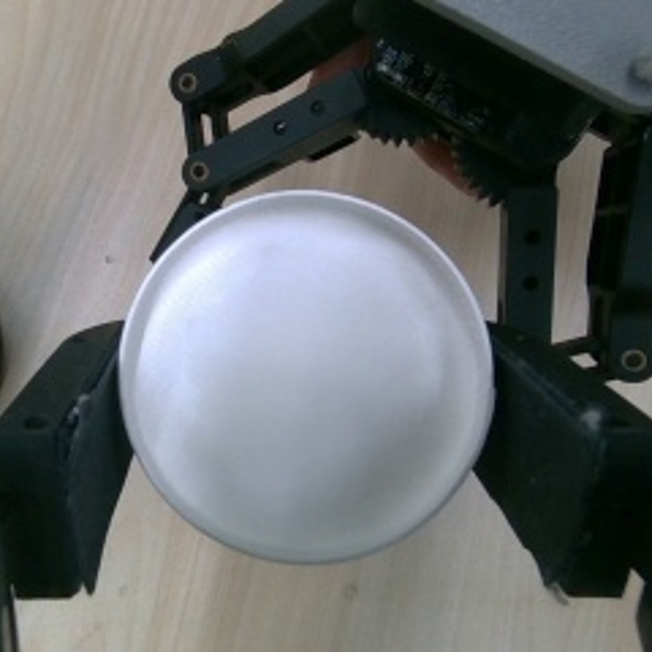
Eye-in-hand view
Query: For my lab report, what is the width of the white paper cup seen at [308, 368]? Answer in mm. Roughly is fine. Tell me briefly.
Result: Looks like 55 millimeters.
